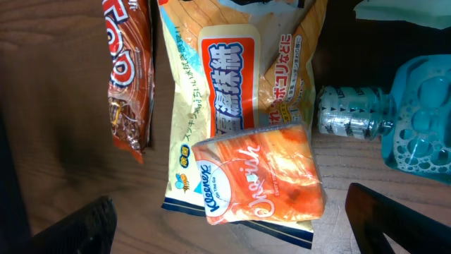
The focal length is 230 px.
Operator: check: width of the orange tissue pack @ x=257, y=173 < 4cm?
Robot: nope
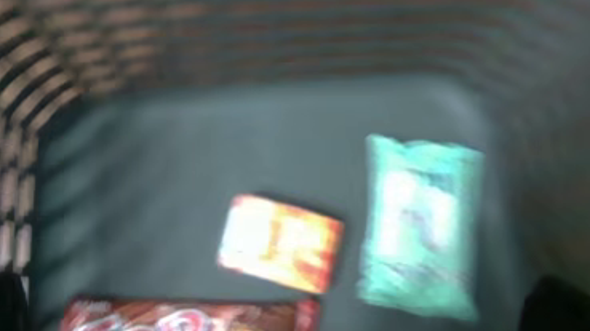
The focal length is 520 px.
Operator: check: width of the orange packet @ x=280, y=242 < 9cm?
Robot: yep
